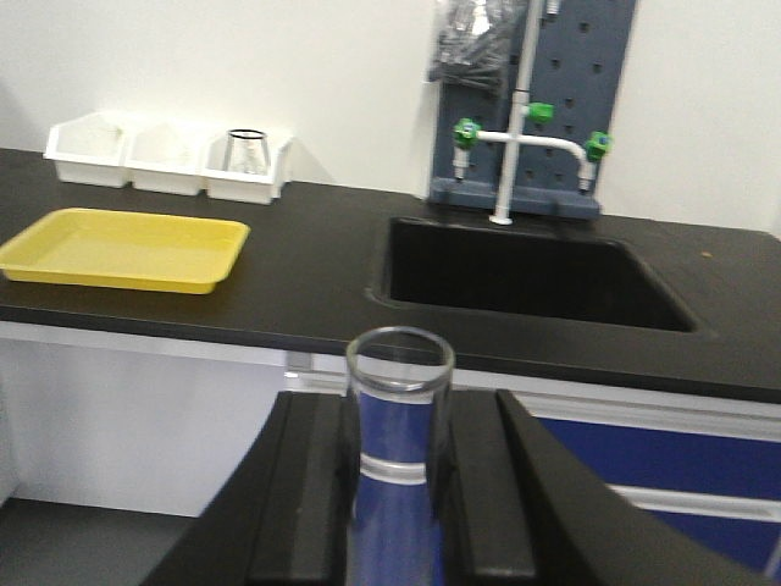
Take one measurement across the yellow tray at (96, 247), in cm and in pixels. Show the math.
True size ~ 33.0 cm
Endpoints: (9, 241), (234, 258)
Size in pixels = sqrt((234 - 9)**2 + (258 - 241)**2) = 226 px
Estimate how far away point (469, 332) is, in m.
0.848
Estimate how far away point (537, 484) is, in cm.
8.3
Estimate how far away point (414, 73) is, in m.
1.360
